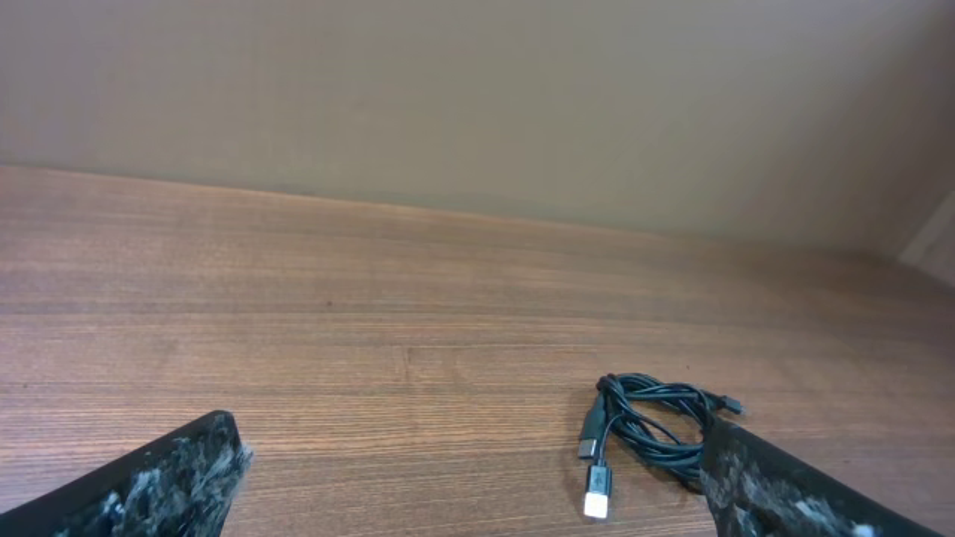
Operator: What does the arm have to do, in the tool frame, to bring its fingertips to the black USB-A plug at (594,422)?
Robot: right by 0.08 m / down by 0.17 m / forward by 0.18 m
